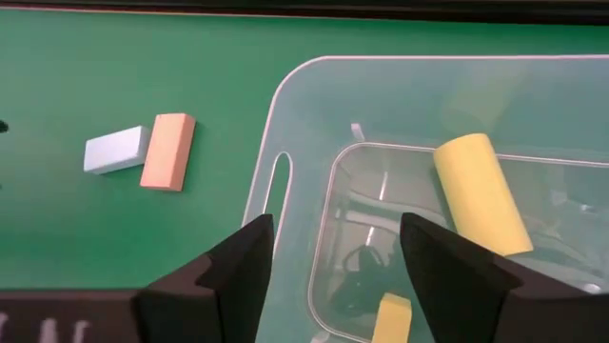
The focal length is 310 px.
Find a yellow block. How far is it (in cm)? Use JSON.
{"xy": [489, 224], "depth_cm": 14.1}
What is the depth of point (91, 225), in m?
0.261
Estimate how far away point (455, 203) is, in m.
0.153
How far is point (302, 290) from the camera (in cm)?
19.1
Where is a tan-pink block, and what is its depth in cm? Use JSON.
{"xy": [166, 162], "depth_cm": 23.4}
